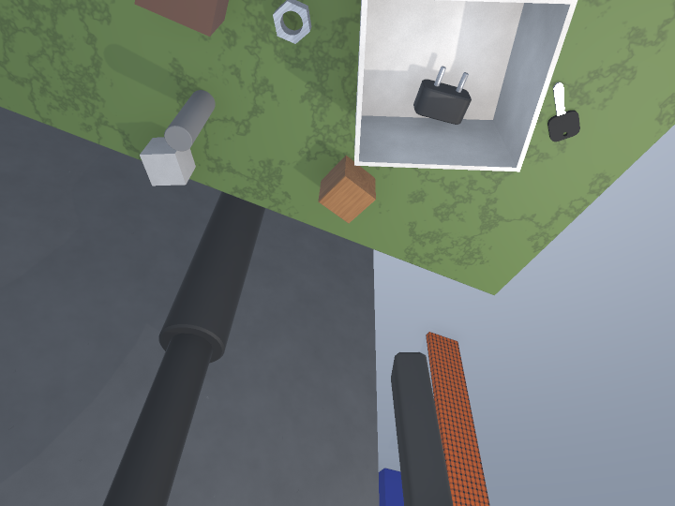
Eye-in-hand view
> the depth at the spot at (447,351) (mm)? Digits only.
2020
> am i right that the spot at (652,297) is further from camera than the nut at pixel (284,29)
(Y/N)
Y
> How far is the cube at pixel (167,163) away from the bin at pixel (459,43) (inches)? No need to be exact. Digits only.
11
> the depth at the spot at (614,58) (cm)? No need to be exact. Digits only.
35
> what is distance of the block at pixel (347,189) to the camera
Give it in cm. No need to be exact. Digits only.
40
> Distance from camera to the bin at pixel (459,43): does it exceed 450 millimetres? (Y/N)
N
